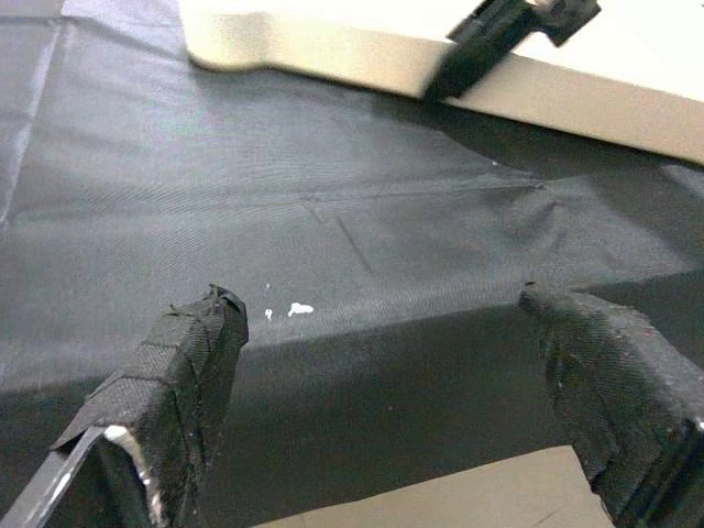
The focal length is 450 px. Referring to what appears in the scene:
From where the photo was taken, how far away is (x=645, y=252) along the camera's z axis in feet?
0.708

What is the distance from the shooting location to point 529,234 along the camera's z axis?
21.3cm

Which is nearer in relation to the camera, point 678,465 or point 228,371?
point 678,465

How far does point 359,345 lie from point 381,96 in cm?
17.0

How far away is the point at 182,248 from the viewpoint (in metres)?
0.176

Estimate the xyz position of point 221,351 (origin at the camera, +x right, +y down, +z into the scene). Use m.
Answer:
(-0.026, 0.018, 0.087)

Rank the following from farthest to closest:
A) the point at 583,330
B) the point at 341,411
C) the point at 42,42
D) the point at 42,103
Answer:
the point at 42,42 → the point at 42,103 → the point at 341,411 → the point at 583,330

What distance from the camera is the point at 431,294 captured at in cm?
18.0

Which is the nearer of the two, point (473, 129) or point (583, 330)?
point (583, 330)

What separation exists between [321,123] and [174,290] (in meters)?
0.131

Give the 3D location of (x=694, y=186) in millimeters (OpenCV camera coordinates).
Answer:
(204, -46, 263)

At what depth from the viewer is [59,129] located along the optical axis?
0.694ft

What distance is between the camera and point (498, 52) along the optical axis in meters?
0.245

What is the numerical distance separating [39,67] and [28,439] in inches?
8.07

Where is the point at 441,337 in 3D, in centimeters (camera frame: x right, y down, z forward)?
(3.5, 3.0, 17.8)

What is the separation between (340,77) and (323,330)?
176 mm

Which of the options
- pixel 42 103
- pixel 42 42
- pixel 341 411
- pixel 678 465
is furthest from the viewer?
pixel 42 42

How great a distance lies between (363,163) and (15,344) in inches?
6.43

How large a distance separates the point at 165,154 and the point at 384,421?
6.37 inches

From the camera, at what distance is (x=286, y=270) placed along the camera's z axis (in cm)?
17.8

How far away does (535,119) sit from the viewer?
27.2 centimetres

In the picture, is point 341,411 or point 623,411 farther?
point 341,411

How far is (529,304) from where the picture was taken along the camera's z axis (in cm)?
10.3
